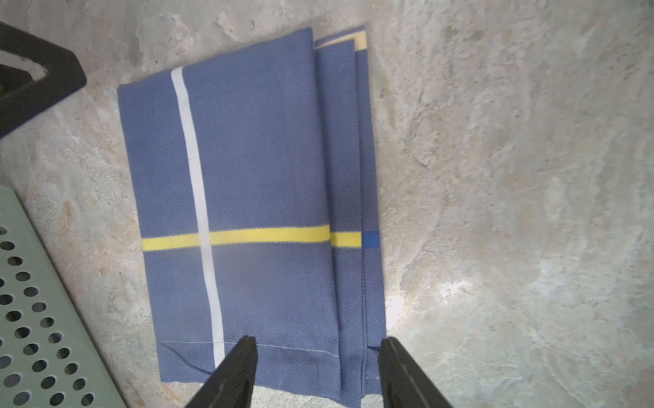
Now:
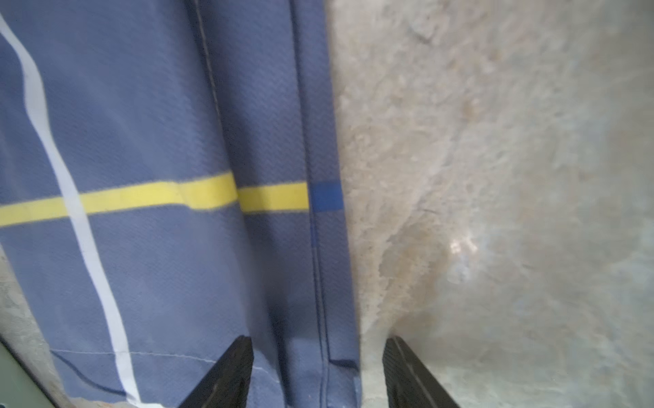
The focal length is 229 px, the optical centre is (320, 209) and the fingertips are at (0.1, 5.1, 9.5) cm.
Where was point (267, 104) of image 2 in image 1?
[342, 190]
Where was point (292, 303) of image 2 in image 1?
[346, 305]
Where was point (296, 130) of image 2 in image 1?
[357, 204]
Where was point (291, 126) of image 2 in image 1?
[354, 202]
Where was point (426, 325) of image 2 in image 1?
[429, 322]
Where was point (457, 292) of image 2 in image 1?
[447, 300]
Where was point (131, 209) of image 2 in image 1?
[245, 243]
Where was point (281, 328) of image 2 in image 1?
[339, 323]
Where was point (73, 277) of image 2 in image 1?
[193, 287]
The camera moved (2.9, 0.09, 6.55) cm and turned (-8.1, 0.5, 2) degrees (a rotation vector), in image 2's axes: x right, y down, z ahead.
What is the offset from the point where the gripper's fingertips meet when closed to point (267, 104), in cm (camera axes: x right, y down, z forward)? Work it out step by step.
Same point in image 1: (342, 190)
Lens distortion: small
Corrected for the turn = (342, 190) rotated by (8.1, -0.5, -2) degrees = (339, 156)
Shift in x = 339 - 267 = 72 px
Pixels from centre = 339 - 320 = 19 px
Depth = (focal length * move right - pixels from centre * move ahead) / shift = (229 * 2.9 - 19 * 6.55) / 72 = (664.1 - 124.45) / 72 = 539.65 / 72 = 7.5 cm
Right of the camera ≈ -1.7 cm
Down from the camera ≈ -3.2 cm
From the fingertips = (right, down, depth) - fingertips = (-1.7, -3.2, 7.5) - (0.1, 5.1, 9.5) = (-1.8, -8.3, -2.0) cm
Between the fingers? no
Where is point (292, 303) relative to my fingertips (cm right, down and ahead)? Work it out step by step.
Same point in image 1: (346, 305)
Lens distortion: small
Corrected for the turn = (346, 305) rotated by (8.1, -0.5, -2) degrees = (345, 268)
Shift in x = 345 - 292 = 53 px
Pixels from centre = 345 - 320 = 25 px
Depth = (focal length * move right - pixels from centre * move ahead) / shift = (229 * 2.9 - 25 * 6.55) / 53 = (664.1 - 163.75) / 53 = 500.35 / 53 = 9.4 cm
Right of the camera ≈ -1.2 cm
Down from the camera ≈ 3.6 cm
From the fingertips = (right, down, depth) - fingertips = (-1.2, 3.6, 9.4) - (0.1, 5.1, 9.5) = (-1.3, -1.5, -0.1) cm
Between the fingers? maybe
